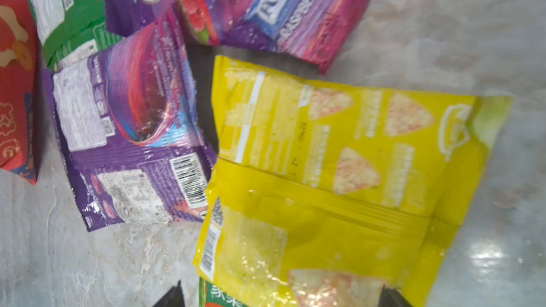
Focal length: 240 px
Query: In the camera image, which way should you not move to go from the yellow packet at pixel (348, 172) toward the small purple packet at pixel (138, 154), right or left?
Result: right
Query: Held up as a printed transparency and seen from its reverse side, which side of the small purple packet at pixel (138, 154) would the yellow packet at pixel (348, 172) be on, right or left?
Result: left
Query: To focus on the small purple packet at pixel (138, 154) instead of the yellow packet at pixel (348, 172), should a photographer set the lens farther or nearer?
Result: farther
